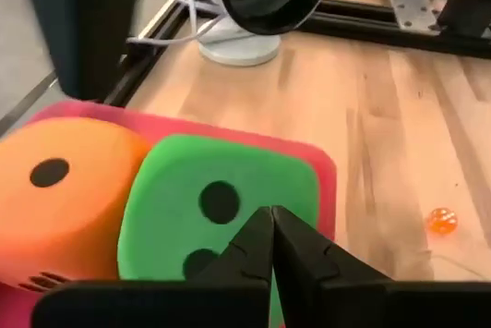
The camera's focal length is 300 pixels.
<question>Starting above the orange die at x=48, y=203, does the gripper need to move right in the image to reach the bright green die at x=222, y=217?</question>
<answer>yes</answer>
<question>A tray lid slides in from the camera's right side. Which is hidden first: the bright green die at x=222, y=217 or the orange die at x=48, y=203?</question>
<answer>the bright green die</answer>
